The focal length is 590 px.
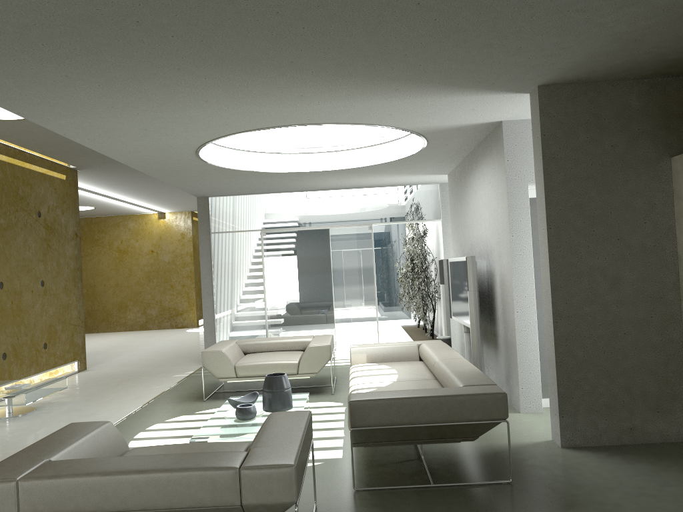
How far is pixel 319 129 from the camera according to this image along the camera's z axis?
654cm

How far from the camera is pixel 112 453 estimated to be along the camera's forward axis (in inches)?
133

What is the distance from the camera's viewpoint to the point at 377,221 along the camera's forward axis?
372 inches

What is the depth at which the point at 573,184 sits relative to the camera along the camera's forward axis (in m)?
4.41

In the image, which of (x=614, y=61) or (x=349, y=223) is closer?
(x=614, y=61)

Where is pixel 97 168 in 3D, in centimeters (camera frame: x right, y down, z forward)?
(-402, -145, 975)

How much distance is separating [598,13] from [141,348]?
11.2m

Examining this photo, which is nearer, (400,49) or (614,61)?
(400,49)

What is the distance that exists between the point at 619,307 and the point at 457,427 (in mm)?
1615

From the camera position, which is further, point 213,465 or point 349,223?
point 349,223

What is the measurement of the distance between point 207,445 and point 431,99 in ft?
9.84

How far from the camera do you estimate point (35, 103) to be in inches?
164

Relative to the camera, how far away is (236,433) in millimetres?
4545

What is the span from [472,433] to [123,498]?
2.21 metres

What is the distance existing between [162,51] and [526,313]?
12.5 feet

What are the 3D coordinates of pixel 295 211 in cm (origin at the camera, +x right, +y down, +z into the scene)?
(-73, -71, 948)

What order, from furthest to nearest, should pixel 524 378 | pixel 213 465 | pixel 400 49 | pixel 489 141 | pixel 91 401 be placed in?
pixel 91 401
pixel 489 141
pixel 524 378
pixel 400 49
pixel 213 465

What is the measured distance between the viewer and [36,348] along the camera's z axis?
8.25 metres

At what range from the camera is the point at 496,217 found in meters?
5.89

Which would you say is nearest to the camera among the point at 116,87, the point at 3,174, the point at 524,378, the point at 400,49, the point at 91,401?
the point at 400,49

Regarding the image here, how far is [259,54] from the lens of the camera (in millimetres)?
3479

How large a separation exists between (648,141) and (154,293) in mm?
14548

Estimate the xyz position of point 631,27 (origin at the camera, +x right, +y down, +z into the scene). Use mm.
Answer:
(1662, -1311, 3385)
